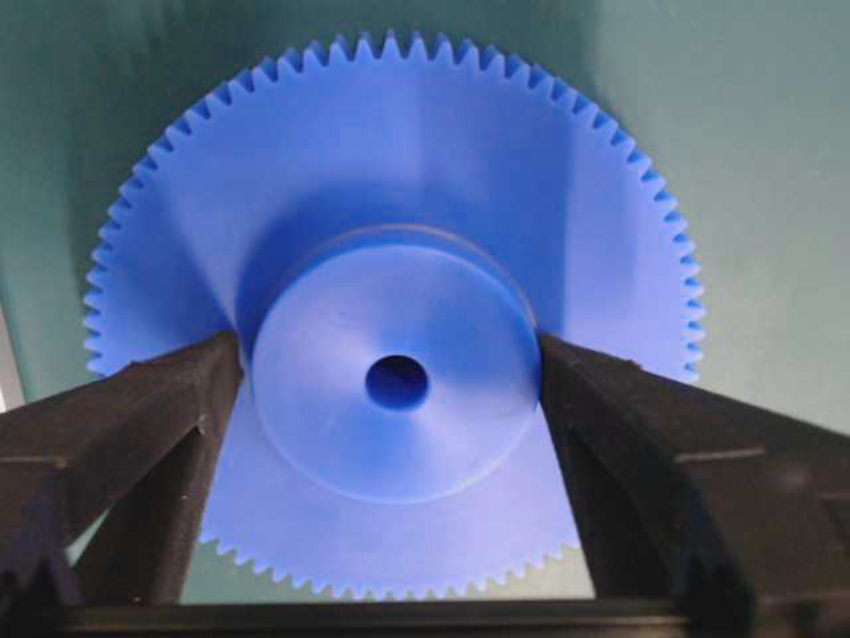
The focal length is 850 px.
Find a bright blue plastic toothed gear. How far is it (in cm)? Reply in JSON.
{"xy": [400, 200], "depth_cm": 16.0}
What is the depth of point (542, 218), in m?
0.16
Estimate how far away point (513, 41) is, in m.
0.16
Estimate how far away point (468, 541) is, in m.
0.19
